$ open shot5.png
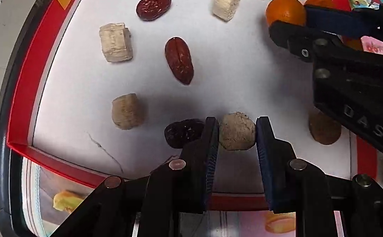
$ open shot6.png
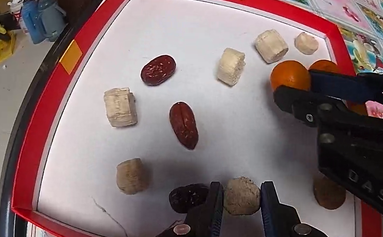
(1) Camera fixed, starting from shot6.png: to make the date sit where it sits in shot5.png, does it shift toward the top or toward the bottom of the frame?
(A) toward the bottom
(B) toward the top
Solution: B
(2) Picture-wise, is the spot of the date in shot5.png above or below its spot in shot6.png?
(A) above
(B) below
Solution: A
